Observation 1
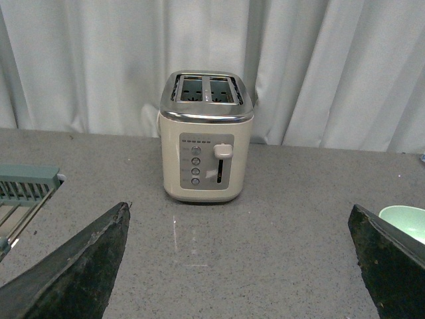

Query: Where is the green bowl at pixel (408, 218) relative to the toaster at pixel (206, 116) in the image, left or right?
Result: right
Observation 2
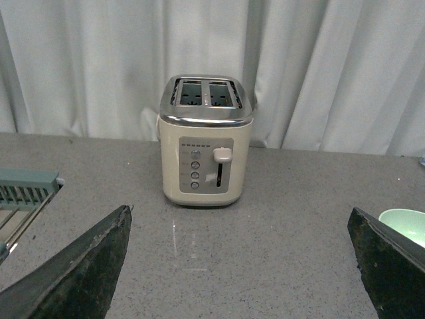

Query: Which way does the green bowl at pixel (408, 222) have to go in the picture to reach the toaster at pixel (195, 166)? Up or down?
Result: up
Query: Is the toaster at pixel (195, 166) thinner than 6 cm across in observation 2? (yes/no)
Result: No
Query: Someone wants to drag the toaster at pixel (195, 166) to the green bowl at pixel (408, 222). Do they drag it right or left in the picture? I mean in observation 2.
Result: right
